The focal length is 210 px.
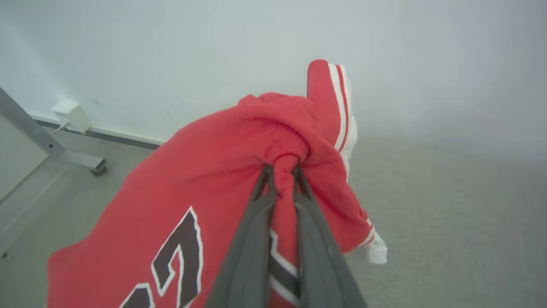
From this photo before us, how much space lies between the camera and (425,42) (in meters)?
0.318

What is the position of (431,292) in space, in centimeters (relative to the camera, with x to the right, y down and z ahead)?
(12.3, 10.1, 15.5)

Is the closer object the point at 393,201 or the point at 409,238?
the point at 409,238

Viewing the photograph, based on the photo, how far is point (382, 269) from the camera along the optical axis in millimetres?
165

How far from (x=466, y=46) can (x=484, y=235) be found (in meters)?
0.300

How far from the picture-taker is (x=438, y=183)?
225 millimetres

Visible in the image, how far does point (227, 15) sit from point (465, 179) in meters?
0.426

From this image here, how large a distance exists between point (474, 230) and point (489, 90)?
0.315m

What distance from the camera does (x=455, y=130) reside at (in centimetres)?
41.5

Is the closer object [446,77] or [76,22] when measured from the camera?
[446,77]

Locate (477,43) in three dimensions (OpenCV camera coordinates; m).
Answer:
(0.316, -0.187, 0.301)

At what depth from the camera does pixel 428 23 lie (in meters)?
0.300

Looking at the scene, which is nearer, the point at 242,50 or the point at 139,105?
the point at 242,50

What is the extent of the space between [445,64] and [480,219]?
0.273 meters

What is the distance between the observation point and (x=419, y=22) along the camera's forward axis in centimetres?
30.2

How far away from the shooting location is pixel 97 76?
0.508 metres

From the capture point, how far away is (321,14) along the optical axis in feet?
1.056
